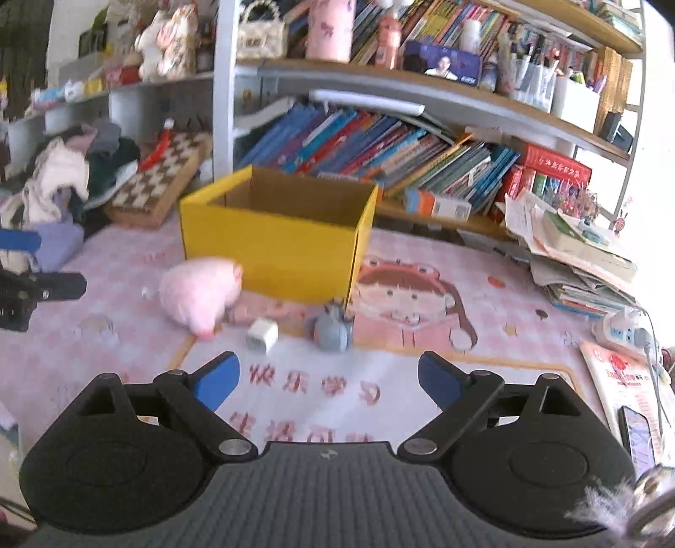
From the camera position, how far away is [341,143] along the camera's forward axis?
651mm

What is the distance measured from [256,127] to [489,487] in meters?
0.777

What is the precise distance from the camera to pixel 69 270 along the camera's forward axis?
41.7 centimetres

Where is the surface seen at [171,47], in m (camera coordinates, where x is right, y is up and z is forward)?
(-0.331, 0.497, 0.469)

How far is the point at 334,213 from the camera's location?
0.557 meters

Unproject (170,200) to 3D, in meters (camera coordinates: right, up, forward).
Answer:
(-0.324, 0.165, 0.578)

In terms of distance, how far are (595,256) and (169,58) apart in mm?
925

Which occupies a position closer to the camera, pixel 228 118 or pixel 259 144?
pixel 228 118

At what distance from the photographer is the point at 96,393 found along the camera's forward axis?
0.208 ft

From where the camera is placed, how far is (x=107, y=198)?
1.799 feet

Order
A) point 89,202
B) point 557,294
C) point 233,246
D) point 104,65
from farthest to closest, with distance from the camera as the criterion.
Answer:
point 104,65 → point 89,202 → point 557,294 → point 233,246

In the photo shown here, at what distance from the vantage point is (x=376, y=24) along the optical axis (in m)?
0.493

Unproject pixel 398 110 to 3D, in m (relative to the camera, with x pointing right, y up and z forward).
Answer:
(0.133, 0.315, 0.514)

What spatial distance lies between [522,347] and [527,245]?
19.3 centimetres

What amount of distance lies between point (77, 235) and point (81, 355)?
27.9cm

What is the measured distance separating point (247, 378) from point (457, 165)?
607mm

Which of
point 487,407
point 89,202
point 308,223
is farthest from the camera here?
point 89,202

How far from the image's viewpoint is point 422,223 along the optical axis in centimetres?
67.0

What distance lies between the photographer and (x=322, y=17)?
1.414 ft

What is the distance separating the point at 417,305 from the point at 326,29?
516mm

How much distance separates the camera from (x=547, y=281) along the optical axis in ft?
1.514

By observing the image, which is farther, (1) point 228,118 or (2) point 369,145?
(2) point 369,145

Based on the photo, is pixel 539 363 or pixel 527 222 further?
pixel 527 222
